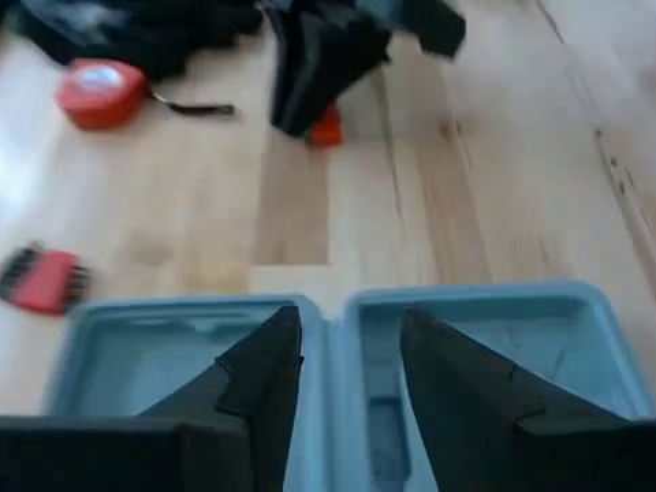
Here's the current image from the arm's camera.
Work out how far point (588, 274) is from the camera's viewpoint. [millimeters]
It's roughly 238 mm from the lens.

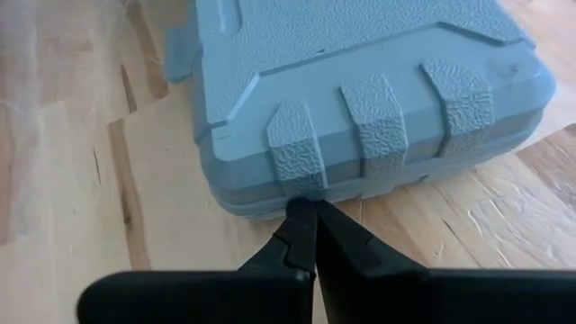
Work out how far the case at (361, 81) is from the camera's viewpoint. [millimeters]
It's roughly 99 mm from the lens.

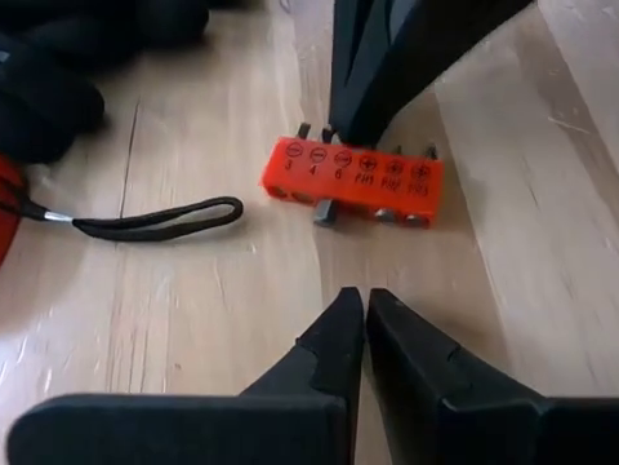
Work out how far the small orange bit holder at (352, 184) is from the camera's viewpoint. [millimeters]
It's roughly 115 mm from the lens.

